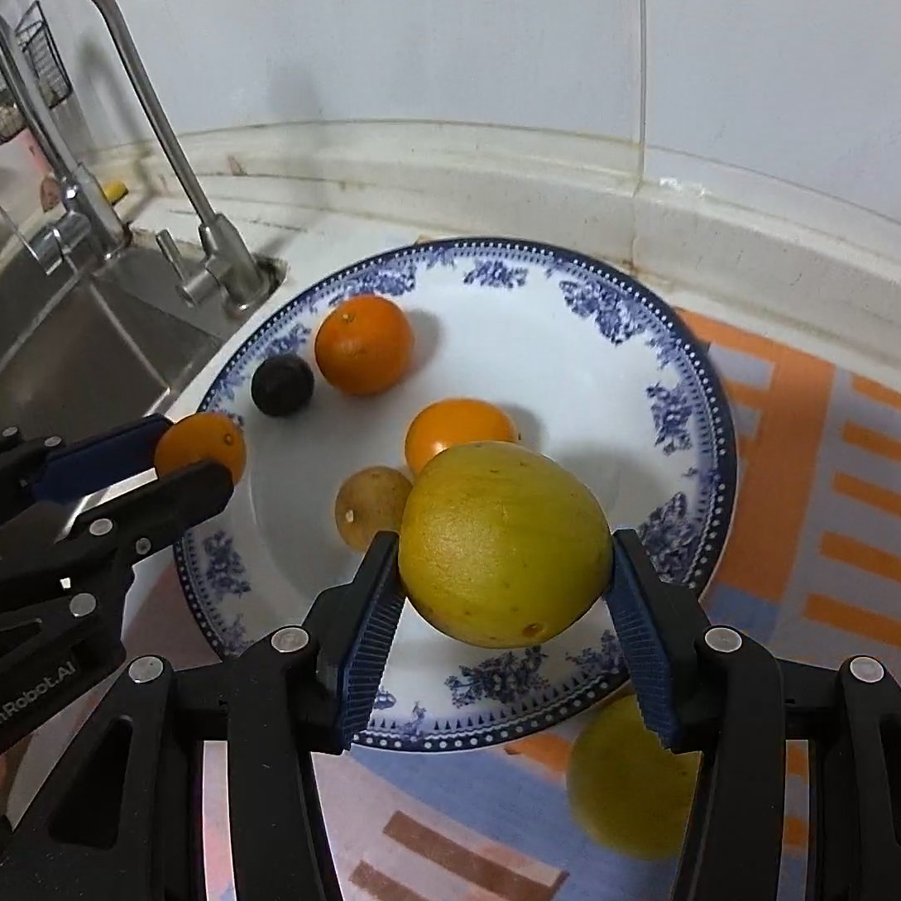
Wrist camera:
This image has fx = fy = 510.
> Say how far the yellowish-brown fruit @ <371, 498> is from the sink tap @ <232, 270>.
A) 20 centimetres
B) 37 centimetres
A)
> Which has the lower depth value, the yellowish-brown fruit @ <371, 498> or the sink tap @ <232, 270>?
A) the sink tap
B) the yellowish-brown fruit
B)
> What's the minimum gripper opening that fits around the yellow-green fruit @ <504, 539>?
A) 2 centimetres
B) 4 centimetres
B)
